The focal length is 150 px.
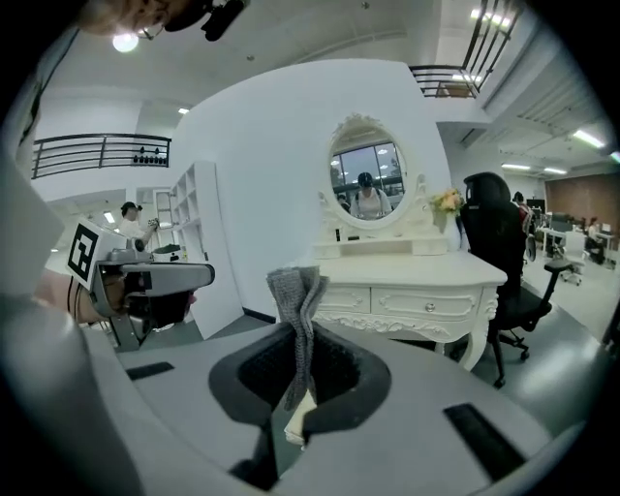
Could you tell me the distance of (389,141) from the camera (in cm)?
66.5

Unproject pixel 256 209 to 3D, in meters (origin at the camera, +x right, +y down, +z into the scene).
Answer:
(-0.455, -0.350, 1.196)

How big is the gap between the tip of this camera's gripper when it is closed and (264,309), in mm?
1498

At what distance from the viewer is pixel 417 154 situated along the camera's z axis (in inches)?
23.54

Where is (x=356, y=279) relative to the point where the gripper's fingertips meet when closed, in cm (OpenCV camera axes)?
(17.4, 5.1, 39.5)

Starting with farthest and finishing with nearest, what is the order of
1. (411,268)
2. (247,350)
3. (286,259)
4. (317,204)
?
(286,259), (317,204), (411,268), (247,350)

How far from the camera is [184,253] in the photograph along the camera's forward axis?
1708mm

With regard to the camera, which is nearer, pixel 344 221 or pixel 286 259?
pixel 344 221

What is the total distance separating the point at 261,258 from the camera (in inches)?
50.69

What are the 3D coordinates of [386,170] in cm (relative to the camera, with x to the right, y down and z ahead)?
(44.6, -46.6, 73.0)

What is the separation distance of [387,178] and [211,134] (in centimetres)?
195.4

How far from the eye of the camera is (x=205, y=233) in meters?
1.320

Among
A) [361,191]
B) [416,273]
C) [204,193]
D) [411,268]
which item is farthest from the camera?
[204,193]

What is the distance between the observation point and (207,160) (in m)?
1.388

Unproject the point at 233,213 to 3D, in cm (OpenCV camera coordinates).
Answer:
(-74.8, -36.7, 134.5)

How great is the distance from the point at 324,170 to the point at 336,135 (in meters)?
0.234

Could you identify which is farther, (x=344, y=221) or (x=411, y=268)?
(x=344, y=221)

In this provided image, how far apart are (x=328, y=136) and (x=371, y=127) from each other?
268mm

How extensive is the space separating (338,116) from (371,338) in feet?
3.685

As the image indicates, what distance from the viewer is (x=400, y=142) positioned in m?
0.619

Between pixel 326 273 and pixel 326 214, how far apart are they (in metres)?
0.442

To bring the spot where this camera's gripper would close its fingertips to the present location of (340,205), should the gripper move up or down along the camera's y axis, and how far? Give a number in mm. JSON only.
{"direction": "up", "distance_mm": 327}

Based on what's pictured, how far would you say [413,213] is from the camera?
67.7cm

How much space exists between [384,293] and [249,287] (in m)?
1.368

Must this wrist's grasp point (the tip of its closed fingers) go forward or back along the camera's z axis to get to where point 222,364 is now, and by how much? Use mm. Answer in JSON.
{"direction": "back", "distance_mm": 56}

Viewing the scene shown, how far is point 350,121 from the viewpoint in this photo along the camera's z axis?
0.686 meters
